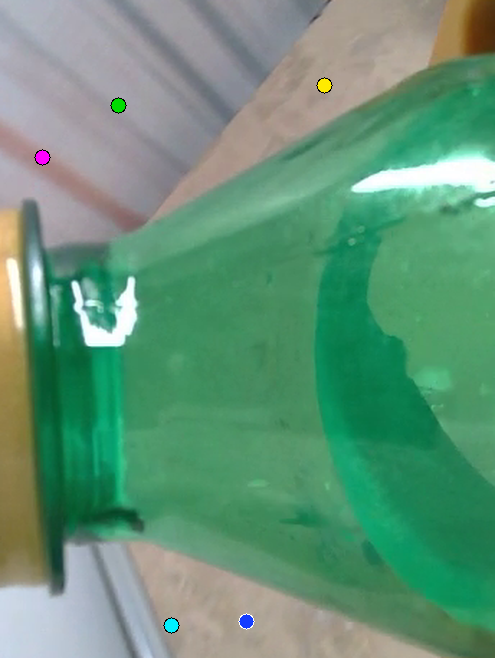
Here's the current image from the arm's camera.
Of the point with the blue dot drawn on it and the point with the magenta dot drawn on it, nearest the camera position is the point with the blue dot drawn on it.
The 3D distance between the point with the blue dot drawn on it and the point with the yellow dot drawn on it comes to 0.628 m.
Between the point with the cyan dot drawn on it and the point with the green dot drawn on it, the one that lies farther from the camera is the point with the green dot drawn on it.
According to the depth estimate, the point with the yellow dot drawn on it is 0.724 m from the camera.
